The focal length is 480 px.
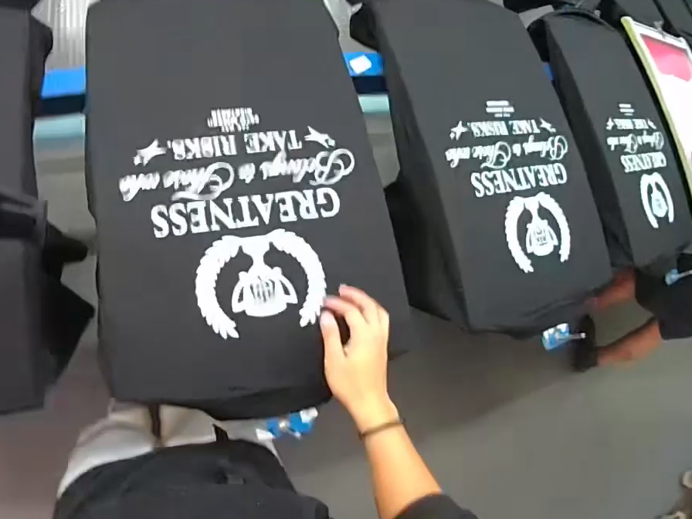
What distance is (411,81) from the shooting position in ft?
2.52

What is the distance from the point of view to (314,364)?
62.7cm

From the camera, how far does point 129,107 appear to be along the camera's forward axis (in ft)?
1.91

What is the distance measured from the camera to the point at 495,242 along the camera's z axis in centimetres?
77.2

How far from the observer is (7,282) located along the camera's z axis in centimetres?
49.2

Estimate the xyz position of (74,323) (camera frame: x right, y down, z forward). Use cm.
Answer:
(-40.3, 10.8, 63.5)

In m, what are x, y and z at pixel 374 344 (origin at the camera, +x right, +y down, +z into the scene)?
(0.037, 0.099, 0.553)

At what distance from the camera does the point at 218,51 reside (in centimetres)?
63.5

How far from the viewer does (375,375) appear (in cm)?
53.9

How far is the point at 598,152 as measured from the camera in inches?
37.49

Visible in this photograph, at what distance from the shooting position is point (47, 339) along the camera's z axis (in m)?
0.55

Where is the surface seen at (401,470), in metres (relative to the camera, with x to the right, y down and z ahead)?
(0.074, 0.229, 0.485)
